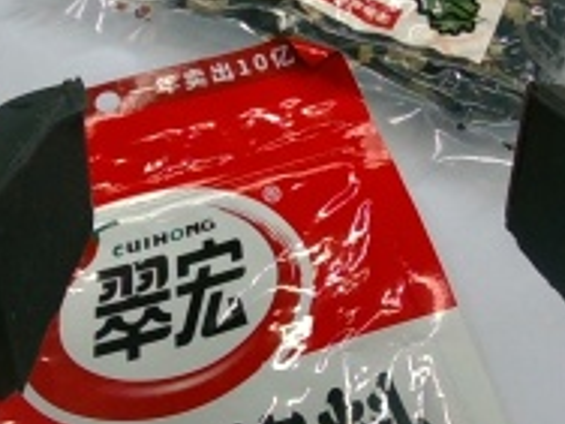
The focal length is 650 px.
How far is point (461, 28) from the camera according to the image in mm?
243

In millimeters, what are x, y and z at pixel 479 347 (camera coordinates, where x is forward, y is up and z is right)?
(192, -38, 56)

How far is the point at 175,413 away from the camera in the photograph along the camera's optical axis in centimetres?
16.8

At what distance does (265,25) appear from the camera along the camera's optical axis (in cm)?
23.7

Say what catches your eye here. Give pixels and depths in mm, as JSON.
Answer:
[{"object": "red sachet", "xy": [256, 323], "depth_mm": 179}]

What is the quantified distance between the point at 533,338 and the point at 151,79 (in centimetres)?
14.0

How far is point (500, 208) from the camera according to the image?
0.716 feet

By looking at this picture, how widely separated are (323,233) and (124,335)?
0.203 ft

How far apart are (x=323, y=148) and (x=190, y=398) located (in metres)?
0.082

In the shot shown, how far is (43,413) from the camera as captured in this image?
6.56 inches

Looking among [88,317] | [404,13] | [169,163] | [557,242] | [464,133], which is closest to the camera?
[557,242]

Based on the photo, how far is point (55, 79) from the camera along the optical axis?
239mm

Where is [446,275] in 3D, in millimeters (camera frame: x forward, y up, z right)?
(204, -19, 50)

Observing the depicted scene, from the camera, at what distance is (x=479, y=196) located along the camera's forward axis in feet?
0.721

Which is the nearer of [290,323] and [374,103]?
[290,323]

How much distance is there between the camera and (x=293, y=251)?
189 mm

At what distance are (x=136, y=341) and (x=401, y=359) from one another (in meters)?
0.070
